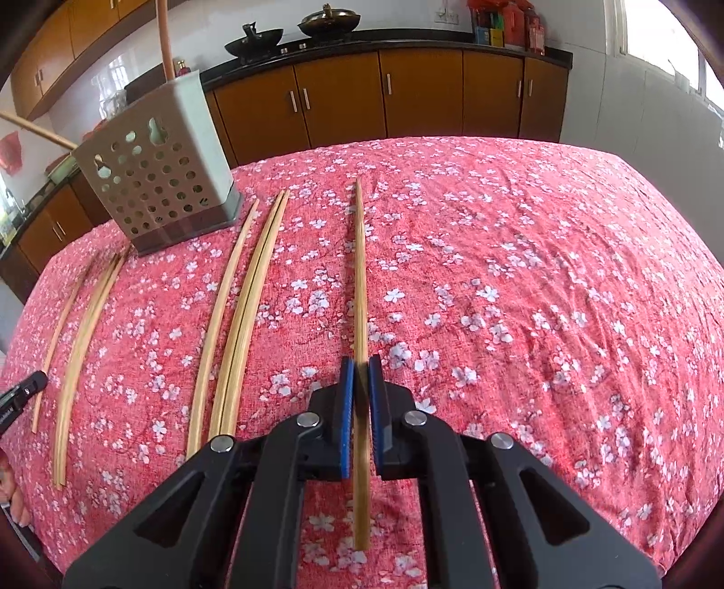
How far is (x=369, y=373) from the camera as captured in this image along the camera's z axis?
0.111 m

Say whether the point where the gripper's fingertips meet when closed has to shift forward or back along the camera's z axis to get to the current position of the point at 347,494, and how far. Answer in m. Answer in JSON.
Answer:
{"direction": "back", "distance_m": 0.031}

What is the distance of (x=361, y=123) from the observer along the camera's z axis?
1.195 m

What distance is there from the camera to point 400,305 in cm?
15.9

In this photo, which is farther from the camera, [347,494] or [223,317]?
[223,317]

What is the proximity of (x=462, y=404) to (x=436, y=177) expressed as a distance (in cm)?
21.4

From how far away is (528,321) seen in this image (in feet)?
0.461

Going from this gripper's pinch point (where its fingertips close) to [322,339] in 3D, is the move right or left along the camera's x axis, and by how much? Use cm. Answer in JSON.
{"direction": "left", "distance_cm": 2.2}

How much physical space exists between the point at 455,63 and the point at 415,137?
3.923 ft

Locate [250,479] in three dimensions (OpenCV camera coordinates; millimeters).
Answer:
(-33, 54, 64)

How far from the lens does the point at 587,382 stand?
0.111 meters

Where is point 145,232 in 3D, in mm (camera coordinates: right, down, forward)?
(-220, -63, 216)

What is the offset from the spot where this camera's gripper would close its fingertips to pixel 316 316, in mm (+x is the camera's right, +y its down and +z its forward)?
(-27, -24, 31)

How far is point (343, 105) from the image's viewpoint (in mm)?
1112

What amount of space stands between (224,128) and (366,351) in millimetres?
1417

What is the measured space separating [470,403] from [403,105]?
1430 mm

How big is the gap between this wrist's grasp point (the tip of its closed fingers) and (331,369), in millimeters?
19

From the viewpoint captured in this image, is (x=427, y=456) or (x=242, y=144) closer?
(x=427, y=456)

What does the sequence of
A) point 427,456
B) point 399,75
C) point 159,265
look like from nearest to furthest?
point 427,456 < point 159,265 < point 399,75

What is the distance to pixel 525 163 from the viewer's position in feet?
0.884

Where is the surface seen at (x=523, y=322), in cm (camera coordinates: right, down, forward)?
(9.2, 1.6, 14.0)

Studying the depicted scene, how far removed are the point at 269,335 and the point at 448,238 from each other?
0.454 feet

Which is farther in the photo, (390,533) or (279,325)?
(279,325)

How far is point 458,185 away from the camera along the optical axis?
0.238 metres

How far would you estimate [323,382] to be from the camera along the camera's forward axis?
134 millimetres

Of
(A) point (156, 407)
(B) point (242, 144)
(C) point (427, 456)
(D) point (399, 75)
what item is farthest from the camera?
(B) point (242, 144)

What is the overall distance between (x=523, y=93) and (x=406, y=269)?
168.0 centimetres
